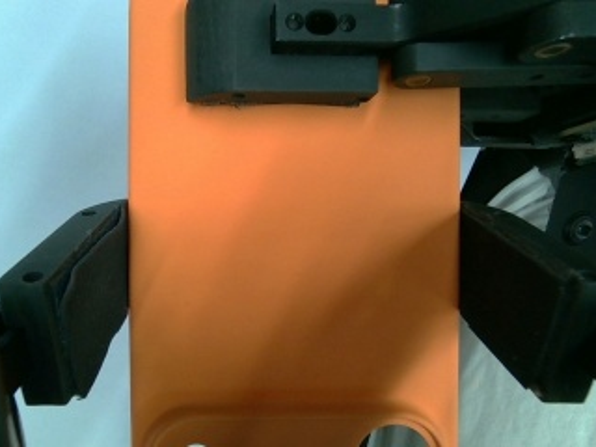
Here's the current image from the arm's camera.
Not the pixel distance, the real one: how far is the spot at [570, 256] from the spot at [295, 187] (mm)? 49 mm.
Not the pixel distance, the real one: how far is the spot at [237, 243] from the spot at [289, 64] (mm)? 37 mm.
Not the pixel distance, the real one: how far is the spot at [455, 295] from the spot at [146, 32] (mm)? 85 mm.
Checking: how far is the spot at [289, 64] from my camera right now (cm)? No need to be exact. 8 cm.
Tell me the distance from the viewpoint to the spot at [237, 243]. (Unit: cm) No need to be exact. 8 cm.
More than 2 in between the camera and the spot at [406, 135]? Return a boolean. True
